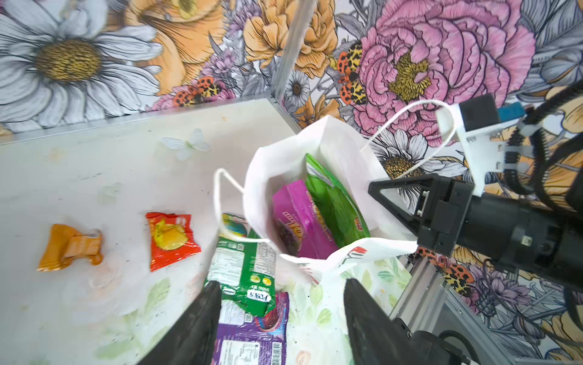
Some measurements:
How far forward of the tool tip is the orange sachet at <70, 248>, along the tool axis?
A: 18.5 cm
B: 10.4 cm
=> A
How far forward of the tool tip is the purple pouch at <252, 338>, along the tool axis?
A: 3.4 cm
B: 8.0 cm
C: 5.2 cm
D: 12.4 cm
=> D
How far forward of the tool tip is the green chip bag at <334, 206>, along the tool axis?
A: 23.3 cm
B: 98.7 cm
C: 61.0 cm
D: 37.7 cm
=> A
How far forward of the tool tip is the white paper bag at <331, 148>, along the tool axis?
A: 25.6 cm
B: 41.5 cm
=> A
How far forward of the tool tip is the magenta pouch at <296, 218>, along the tool axis?
A: 20.3 cm
B: 7.0 cm
C: 11.9 cm
D: 4.1 cm
=> A
How far forward of the tool tip is the green-white packet at <243, 262>, along the tool axis?
A: 44.6 cm
B: 21.9 cm
=> B
how far up or down should you move the gripper, in its own frame, to line up on the purple pouch at <252, 338>?
A: 28.1 cm up
B: 28.1 cm down
=> B
With respect to the gripper, is the white paper bag at <331, 148> located on the left or on the right?
A: right
B: left
=> A
